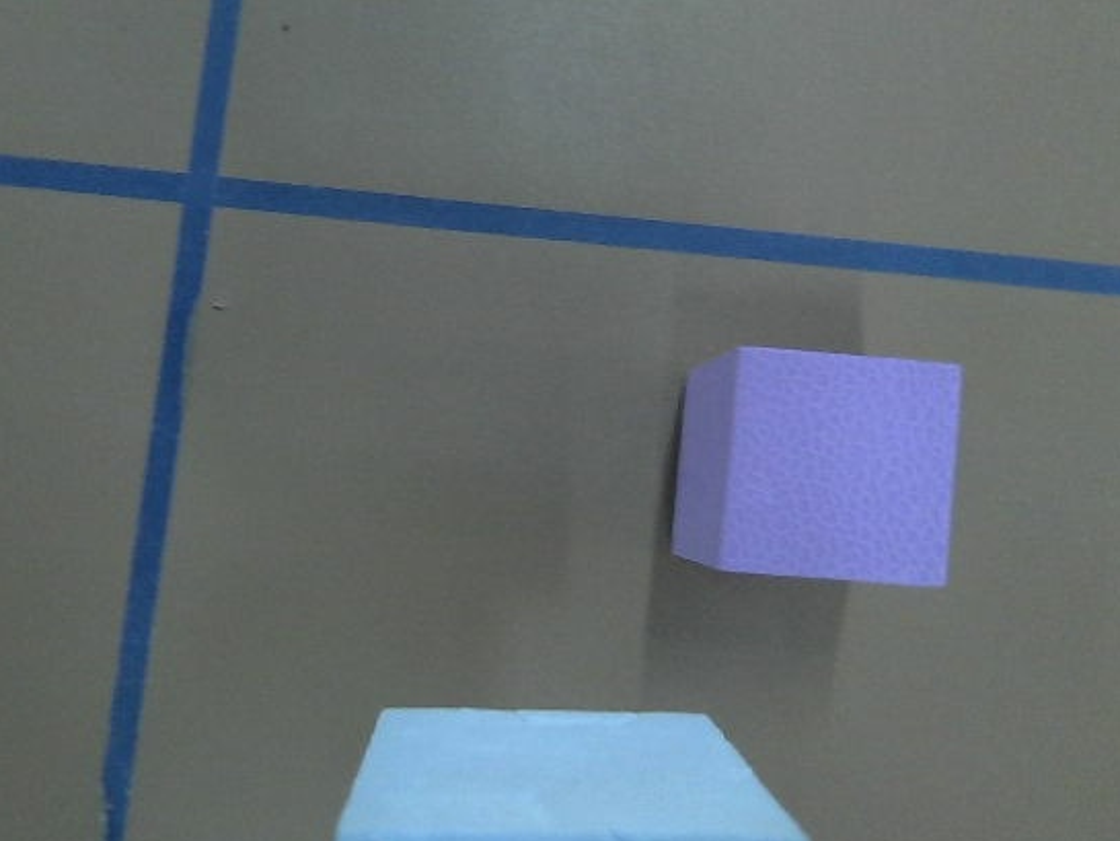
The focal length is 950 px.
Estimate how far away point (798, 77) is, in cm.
31.8
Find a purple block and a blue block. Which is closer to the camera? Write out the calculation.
Purple block: pixel (816, 457), depth ~ 25.2 cm
Blue block: pixel (483, 815), depth ~ 13.5 cm
Comparison: 13.5 < 25.2
Answer: blue block
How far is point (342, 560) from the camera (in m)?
0.310
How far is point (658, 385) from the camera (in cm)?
31.3
